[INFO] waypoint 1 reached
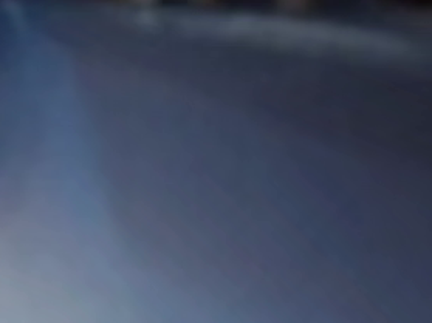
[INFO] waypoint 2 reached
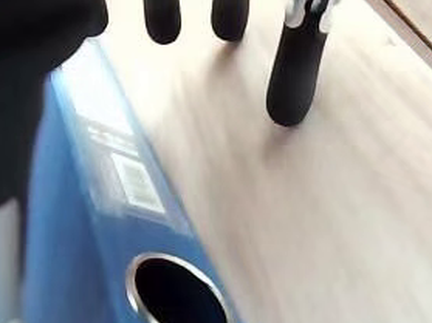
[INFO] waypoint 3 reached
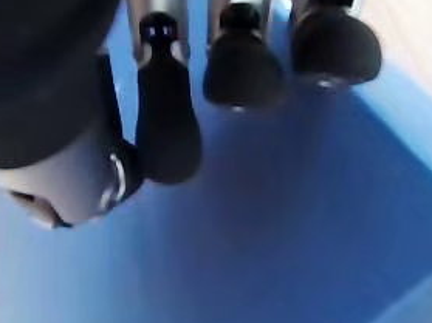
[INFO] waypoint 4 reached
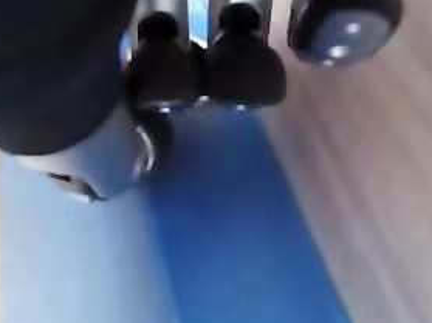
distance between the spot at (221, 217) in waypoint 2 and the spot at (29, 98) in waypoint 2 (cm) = 7.2
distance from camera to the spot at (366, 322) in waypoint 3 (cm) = 12.0
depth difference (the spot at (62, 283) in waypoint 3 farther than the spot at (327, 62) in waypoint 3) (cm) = 11.3
